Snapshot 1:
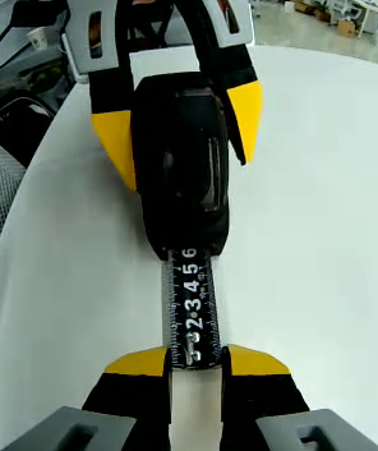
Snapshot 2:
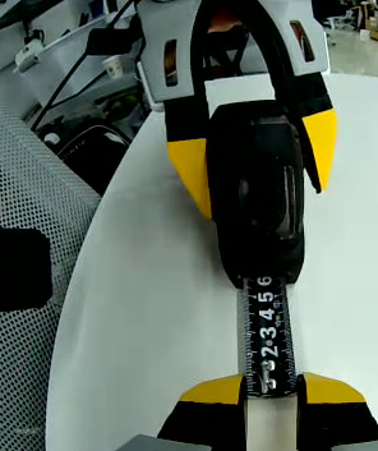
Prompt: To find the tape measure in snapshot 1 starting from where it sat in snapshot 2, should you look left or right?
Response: left

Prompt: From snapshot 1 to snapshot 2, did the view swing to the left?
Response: yes

